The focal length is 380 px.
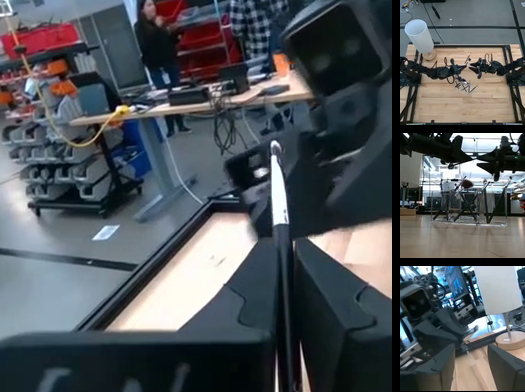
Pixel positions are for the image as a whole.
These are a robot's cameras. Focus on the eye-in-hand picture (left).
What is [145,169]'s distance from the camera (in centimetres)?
344.9

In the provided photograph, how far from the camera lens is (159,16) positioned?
447.5cm

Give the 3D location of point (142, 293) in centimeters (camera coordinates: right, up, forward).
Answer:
(-6.8, -12.8, 51.3)

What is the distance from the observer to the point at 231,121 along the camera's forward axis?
1973 millimetres

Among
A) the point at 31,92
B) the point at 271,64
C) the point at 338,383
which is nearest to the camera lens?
the point at 338,383

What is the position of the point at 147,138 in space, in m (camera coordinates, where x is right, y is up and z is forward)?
(-0.342, 0.424, 2.848)

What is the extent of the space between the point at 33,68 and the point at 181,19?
2.576 metres

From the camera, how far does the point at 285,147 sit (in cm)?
19.7

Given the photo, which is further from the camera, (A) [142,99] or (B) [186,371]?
(A) [142,99]

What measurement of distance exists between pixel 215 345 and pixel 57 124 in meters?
2.882

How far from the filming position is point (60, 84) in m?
2.698

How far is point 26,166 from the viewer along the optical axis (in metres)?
3.375

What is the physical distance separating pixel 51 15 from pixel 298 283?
5580mm

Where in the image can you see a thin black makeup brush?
(279, 202)

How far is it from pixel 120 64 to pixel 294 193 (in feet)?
16.890

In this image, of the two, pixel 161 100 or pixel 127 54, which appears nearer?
pixel 161 100

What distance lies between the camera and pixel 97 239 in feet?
9.052

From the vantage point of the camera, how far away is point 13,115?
3.288m
